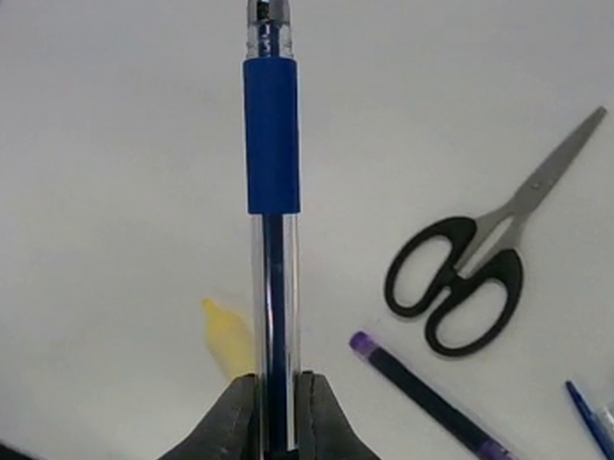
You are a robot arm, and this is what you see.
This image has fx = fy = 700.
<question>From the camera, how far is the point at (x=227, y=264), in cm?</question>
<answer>37.4 centimetres</answer>
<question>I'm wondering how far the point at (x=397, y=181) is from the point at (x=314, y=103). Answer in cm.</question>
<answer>7.4 centimetres</answer>
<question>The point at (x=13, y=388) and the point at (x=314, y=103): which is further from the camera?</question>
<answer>The point at (x=13, y=388)</answer>
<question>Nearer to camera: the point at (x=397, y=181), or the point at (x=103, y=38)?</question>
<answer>The point at (x=397, y=181)</answer>
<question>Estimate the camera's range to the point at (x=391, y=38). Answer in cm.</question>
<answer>35.7 centimetres</answer>
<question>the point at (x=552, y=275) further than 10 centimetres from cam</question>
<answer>Yes</answer>
